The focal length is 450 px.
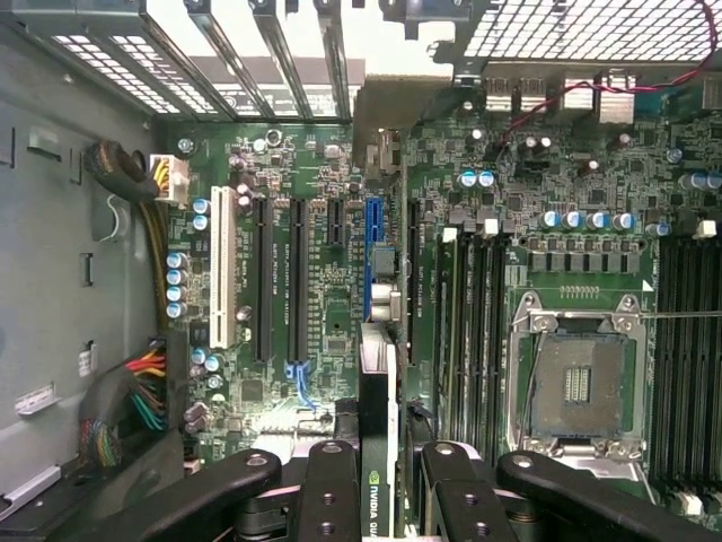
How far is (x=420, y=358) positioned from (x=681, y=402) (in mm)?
148

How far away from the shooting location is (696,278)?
0.798 feet

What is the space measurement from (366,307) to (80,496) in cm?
14.8

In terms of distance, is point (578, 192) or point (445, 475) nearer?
point (445, 475)

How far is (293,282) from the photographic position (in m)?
0.25

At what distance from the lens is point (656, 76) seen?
21.7cm

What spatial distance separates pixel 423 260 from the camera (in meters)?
0.25

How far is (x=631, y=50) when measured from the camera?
0.644 feet

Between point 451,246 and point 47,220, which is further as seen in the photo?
point 451,246

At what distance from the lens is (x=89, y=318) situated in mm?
193

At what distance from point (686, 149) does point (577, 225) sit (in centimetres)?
7.8

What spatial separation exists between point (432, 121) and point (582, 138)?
0.08 metres

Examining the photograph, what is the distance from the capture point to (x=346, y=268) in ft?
0.81

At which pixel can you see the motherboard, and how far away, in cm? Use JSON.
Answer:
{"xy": [327, 294], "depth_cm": 24.8}

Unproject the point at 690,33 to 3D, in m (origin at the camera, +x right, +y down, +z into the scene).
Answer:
(0.135, -0.099, 0.179)

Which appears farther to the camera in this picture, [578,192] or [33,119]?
[578,192]

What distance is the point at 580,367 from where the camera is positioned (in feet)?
0.81

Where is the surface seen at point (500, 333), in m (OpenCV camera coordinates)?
(0.078, 0.032, 0.246)
